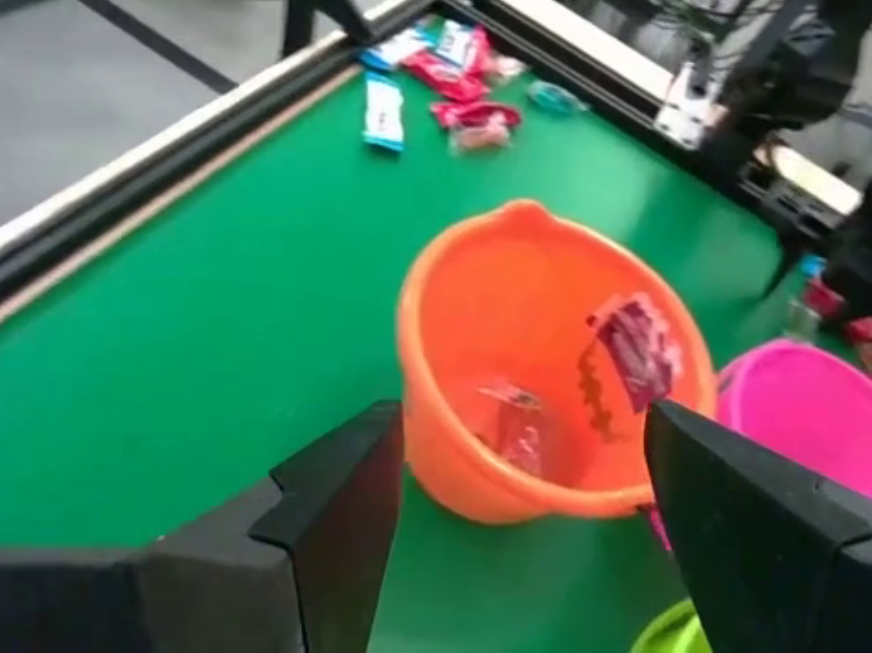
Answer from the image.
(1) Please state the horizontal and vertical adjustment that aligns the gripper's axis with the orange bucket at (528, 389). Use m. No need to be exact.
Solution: 0.02 m to the right, then 0.12 m down
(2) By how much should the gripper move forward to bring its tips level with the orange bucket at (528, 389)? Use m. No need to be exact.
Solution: 0.27 m
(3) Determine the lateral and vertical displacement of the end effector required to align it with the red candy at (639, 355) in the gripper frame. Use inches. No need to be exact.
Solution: 3 in to the right, then 3 in down
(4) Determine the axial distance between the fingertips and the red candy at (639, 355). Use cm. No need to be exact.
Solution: 23 cm
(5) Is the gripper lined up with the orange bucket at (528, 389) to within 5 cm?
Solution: no
